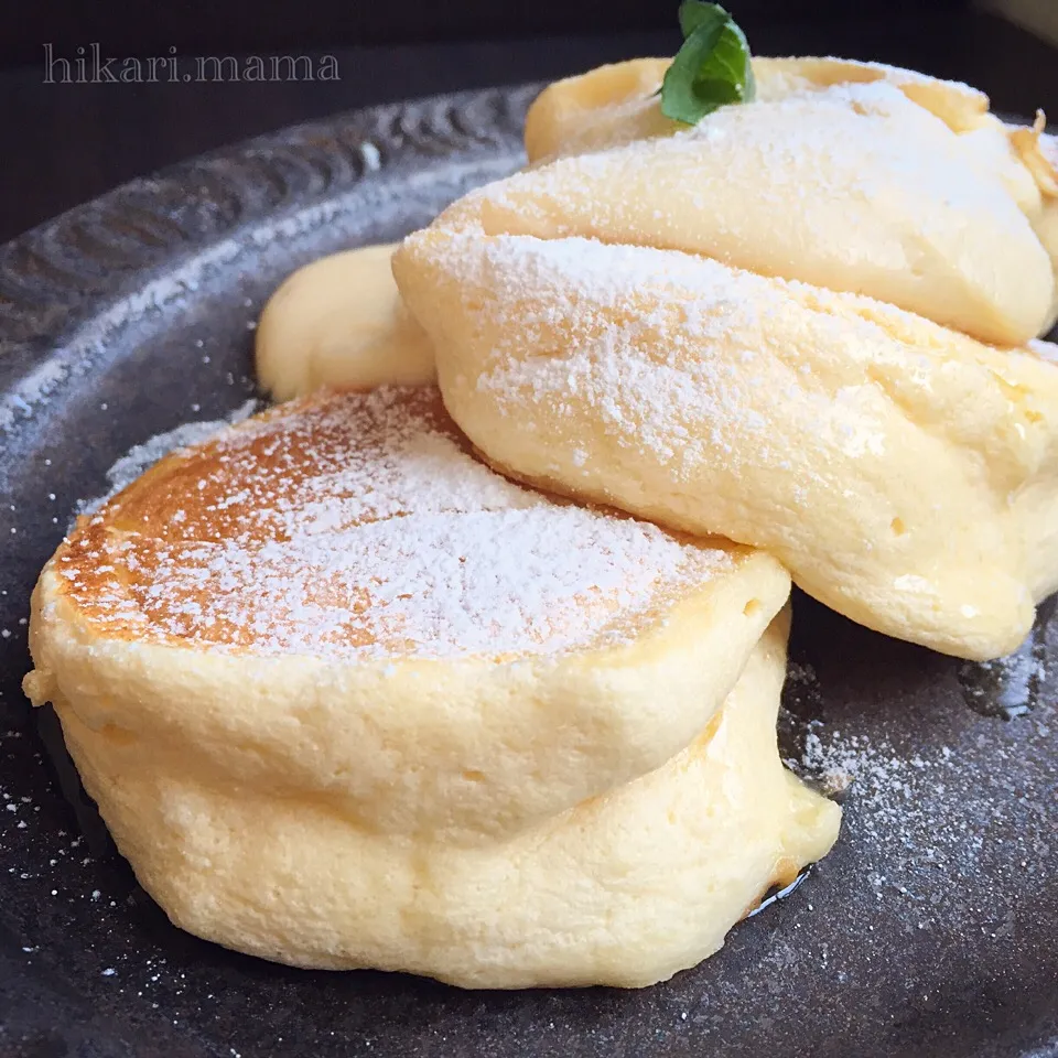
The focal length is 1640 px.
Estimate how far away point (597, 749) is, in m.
0.21
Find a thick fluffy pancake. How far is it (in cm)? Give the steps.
Pixel: (481, 896)
Opposite edges: (139, 868), (828, 846)
Apparent size = sqrt((828 - 139)^2 + (868 - 846)^2) = 689 px
True size: about 9.3 cm
Depth = focal length * true size / apparent size = 1640 * 9.3 / 689 = 22.1 cm
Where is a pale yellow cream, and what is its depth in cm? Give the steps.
Pixel: (339, 328)
Opposite edges: (256, 348), (410, 315)
Apparent size = sqrt((410 - 256)^2 + (348 - 315)^2) = 157 px
True size: about 3.0 cm
Depth = focal length * true size / apparent size = 1640 * 3.0 / 157 = 31.3 cm
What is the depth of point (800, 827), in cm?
23.7
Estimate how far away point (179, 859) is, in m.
0.22
